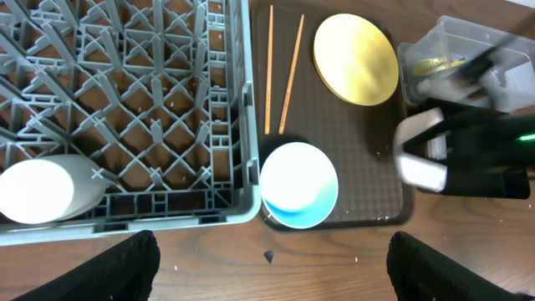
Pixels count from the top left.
<question>By how much, and which way, is the white cup at (51, 191) off to the side of the gripper (centimetres)?</question>
<answer>The left/right displacement of the white cup at (51, 191) relative to the tool tip is 19.5 cm left.</answer>
<question>Estimate the distance from the camera to the white cup at (51, 191). Use centimetres.</question>
<answer>Relative to the camera, the white cup at (51, 191) sits at a depth of 24.0 cm.</answer>
